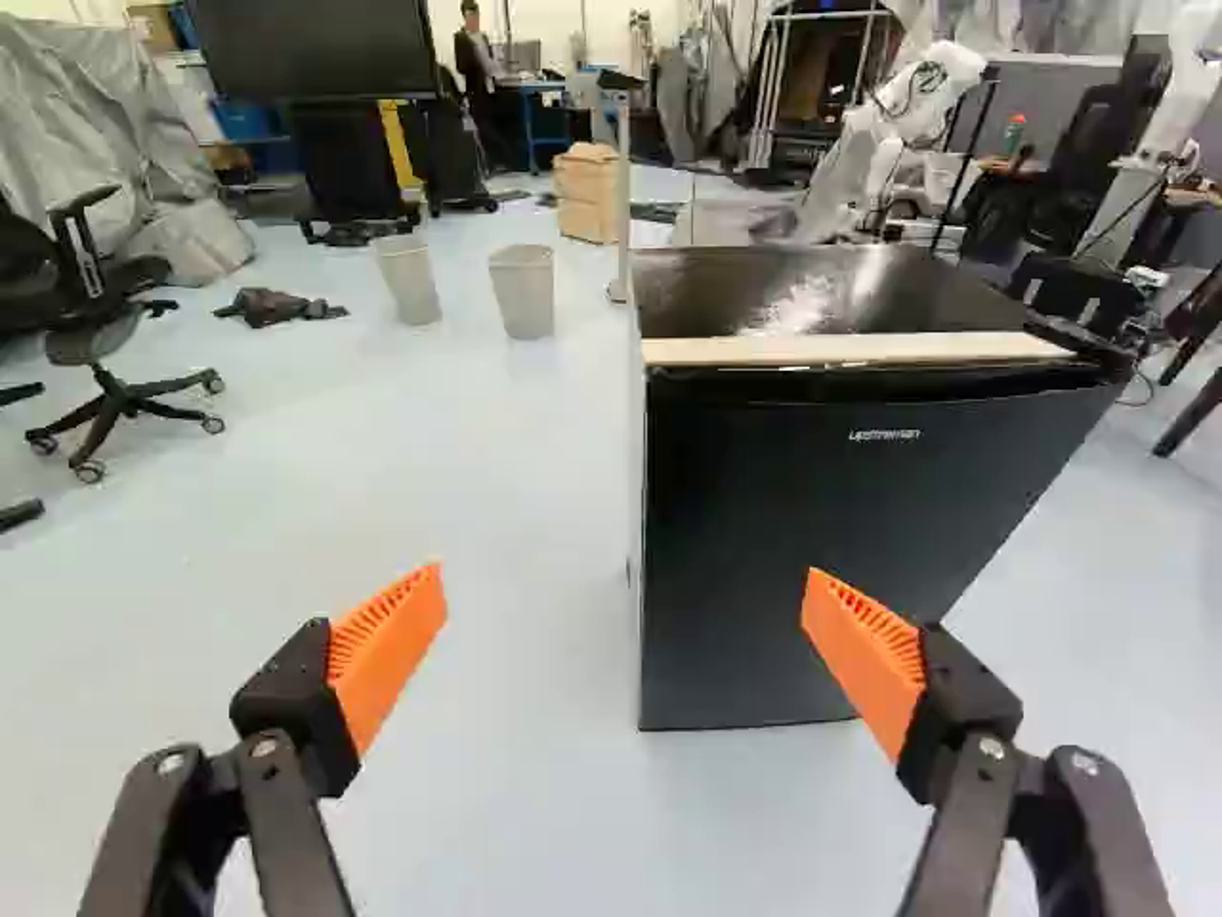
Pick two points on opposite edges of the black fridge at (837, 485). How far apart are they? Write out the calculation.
True size ≈ 45.5 cm
Edges: (641, 488), (1051, 483)
Size in pixels = sqrt((1051 - 641)^2 + (488 - 483)^2) = 410 px
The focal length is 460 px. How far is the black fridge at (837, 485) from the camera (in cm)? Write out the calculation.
Depth = focal length * true size / size in pixels = 460 * 45.5 / 410 = 51.0 cm
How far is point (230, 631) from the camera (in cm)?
105.0
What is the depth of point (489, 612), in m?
1.078
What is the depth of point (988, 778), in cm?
9.6
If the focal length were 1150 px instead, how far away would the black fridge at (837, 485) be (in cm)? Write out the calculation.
Depth = focal length * true size / size in pixels = 1150 * 45.5 / 410 = 127.6 cm
